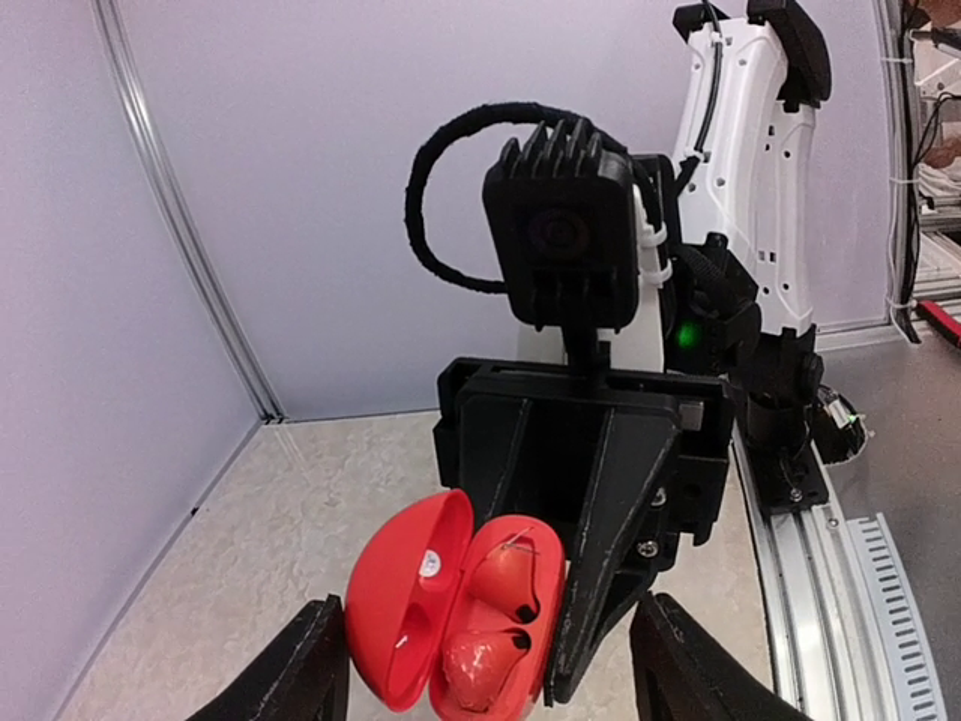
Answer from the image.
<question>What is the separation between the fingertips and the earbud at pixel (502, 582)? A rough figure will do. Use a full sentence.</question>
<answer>From the end effector fingertips to the earbud at pixel (502, 582) it is 1cm.</answer>
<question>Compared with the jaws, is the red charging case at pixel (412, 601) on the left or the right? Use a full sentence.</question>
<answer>To center on the red charging case, the arm must translate left.</answer>
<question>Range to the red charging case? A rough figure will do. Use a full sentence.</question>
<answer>Seen from the camera, the red charging case lies at a depth of 9cm.</answer>
